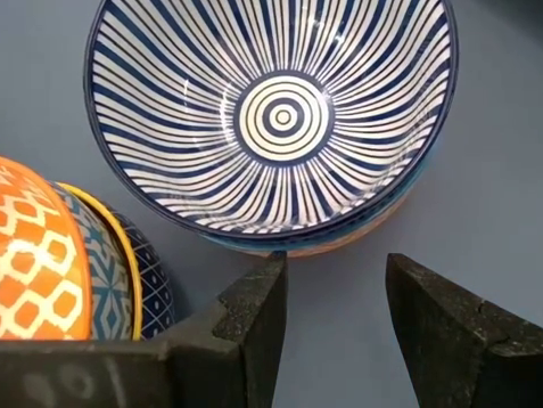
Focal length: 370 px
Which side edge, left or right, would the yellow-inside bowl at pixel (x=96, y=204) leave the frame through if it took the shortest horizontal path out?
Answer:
left
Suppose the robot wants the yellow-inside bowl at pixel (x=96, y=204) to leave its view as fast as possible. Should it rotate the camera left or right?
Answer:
right
